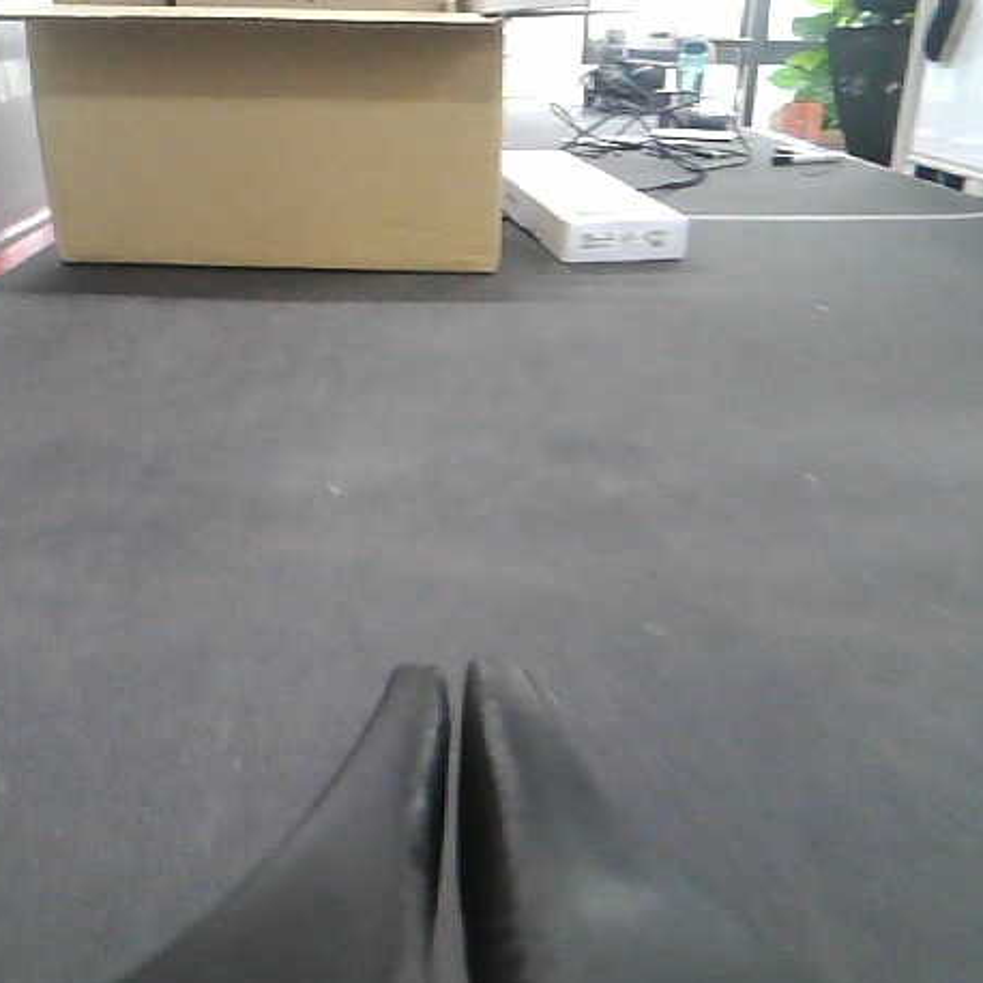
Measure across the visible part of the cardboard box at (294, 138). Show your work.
True span ≈ 44.5 cm
Endpoints: (39, 132), (498, 143)
Span in the image = sqrt((498 - 39)^2 + (143 - 132)^2) = 459 px
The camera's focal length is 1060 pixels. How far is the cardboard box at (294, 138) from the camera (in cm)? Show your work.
Depth = focal length * true span / span in the image = 1060 * 44.5 / 459 = 102.8 cm
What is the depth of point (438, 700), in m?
0.10
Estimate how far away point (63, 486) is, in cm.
59.8
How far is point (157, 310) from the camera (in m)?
0.95
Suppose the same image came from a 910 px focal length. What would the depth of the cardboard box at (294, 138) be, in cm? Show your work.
Depth = focal length * true span / span in the image = 910 * 44.5 / 459 = 88.2 cm
